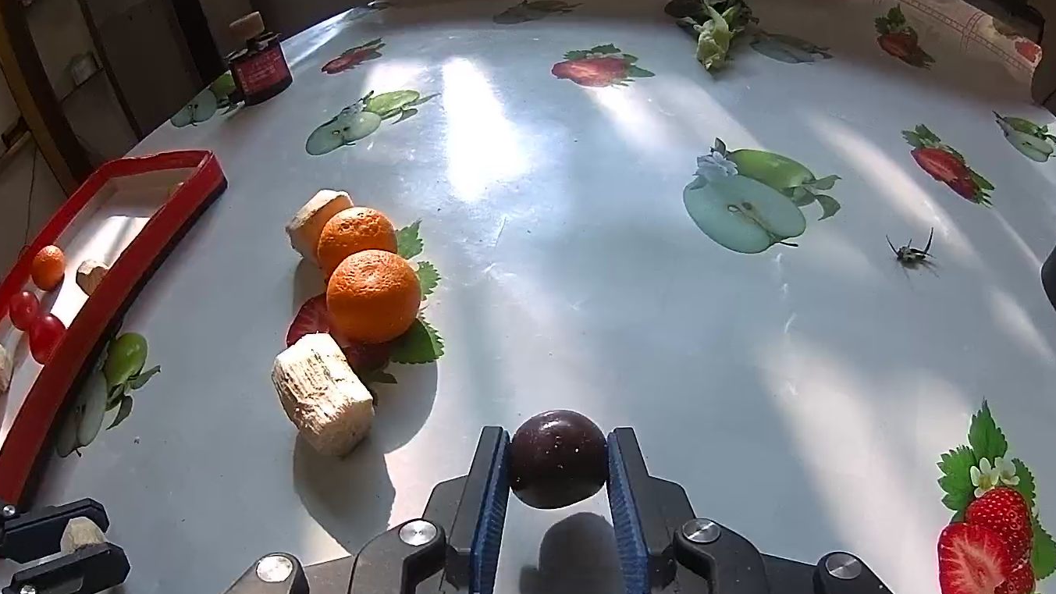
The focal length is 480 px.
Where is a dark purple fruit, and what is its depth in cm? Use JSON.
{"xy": [556, 457], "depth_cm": 11.4}
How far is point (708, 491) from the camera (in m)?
0.133
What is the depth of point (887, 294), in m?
0.173
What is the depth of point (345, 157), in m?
0.273
